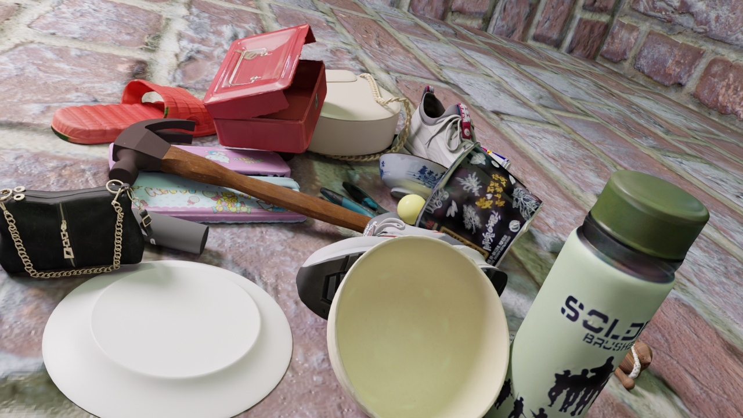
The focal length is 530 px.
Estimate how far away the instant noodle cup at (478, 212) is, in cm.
65.9
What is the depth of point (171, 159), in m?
0.59
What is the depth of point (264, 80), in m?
0.66
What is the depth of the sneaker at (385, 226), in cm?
54.6
